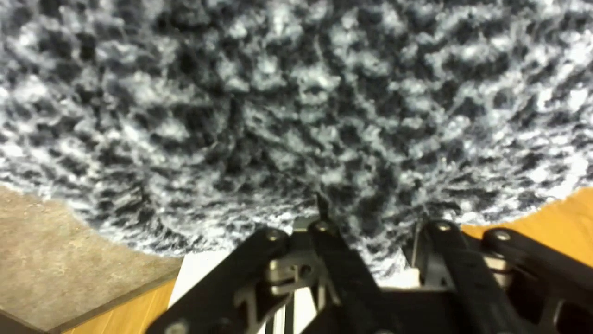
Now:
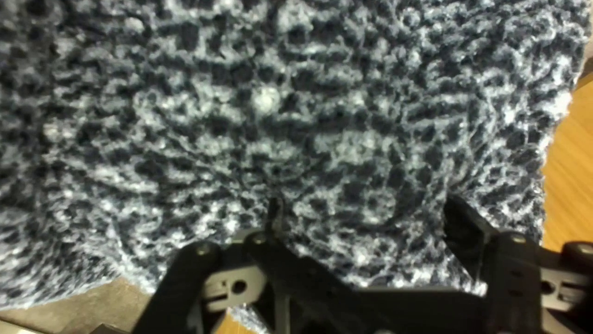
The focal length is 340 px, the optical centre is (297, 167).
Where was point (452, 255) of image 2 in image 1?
moved
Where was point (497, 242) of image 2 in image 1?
on the gripper
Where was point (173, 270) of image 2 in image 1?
on the gripper
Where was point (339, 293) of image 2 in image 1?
on the gripper
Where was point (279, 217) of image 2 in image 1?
on the gripper
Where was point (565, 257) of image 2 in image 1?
on the gripper
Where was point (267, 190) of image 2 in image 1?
moved
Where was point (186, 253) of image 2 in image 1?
on the gripper
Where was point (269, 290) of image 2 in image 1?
on the gripper
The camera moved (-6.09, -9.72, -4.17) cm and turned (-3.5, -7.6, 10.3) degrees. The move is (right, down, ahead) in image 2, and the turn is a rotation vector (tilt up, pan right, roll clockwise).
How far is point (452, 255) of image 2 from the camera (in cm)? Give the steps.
In image 1: it moved, so can't triangulate
Depth by eye ≈ 15.4 cm
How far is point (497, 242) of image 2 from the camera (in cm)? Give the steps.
In image 1: it moves with the camera, so can't triangulate
Depth by eye ≈ 11.8 cm
